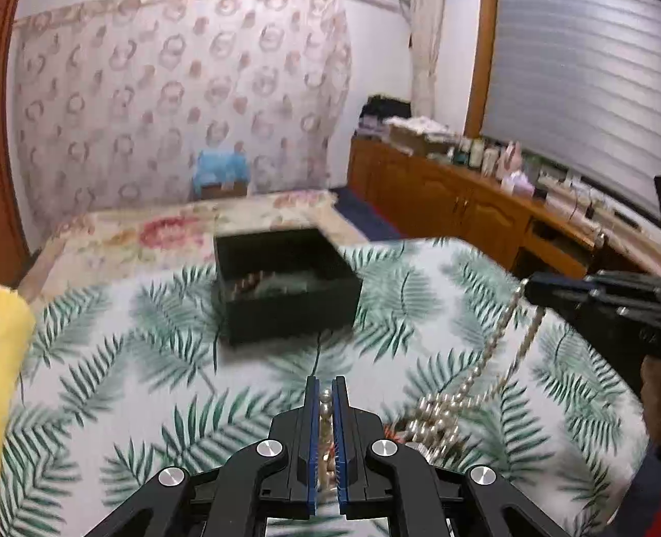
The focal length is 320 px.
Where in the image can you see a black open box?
(286, 286)

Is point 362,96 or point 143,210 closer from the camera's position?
point 143,210

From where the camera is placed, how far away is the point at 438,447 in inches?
7.84

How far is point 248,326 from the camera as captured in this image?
267mm

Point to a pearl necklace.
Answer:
(439, 410)

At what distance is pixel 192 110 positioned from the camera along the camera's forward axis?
170.7 cm

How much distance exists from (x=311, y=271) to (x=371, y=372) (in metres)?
0.166

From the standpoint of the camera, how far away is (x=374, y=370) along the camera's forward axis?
27.2 centimetres

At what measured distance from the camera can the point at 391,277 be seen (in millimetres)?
414

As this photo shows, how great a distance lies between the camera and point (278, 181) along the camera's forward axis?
7.192 feet

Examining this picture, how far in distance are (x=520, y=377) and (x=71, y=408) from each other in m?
0.436

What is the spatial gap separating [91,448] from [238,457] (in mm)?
201

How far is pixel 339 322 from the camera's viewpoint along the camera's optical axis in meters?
0.309

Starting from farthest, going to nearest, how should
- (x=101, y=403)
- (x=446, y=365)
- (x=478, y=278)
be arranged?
(x=478, y=278), (x=446, y=365), (x=101, y=403)

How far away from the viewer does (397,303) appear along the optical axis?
1.198 ft

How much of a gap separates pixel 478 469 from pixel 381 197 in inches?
83.69

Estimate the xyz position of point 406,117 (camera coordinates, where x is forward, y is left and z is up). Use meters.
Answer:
(2.065, -0.546, 1.107)

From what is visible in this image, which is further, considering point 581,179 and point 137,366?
point 581,179

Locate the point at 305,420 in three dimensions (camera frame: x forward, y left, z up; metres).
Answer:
(0.089, 0.008, -0.046)
